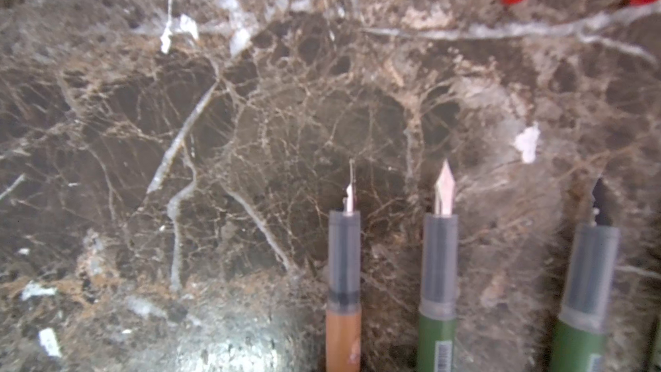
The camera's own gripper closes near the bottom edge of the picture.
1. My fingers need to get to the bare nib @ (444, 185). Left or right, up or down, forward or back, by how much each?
3.4 cm right, then 5.7 cm up, then 1.6 cm forward
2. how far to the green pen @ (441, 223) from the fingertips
5.8 cm
